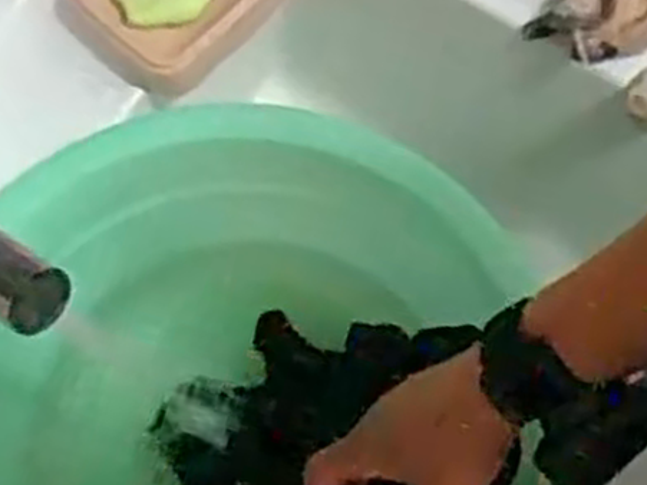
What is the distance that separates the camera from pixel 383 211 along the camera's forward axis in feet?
1.946

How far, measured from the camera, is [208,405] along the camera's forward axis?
644 millimetres

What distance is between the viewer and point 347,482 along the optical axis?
0.527m

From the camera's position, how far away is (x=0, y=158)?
1.983 feet

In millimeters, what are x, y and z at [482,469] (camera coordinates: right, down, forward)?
(70, 100, 495)

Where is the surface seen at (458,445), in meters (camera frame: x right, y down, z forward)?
(0.060, 0.089, 0.495)

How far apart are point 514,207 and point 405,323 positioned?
4.59 inches

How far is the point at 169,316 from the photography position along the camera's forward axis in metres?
0.693

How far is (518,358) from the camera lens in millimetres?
459

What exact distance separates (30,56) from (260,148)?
0.142 m

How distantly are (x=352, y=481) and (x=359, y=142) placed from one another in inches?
6.68

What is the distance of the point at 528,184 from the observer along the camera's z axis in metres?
0.711

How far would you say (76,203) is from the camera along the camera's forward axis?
1.975 ft

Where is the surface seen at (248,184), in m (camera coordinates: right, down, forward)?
(-0.041, -0.032, 0.619)

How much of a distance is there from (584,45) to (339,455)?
0.809 feet

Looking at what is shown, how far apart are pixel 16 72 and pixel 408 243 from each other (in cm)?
23.5

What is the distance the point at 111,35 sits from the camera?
0.601 metres

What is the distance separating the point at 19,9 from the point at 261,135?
162 millimetres
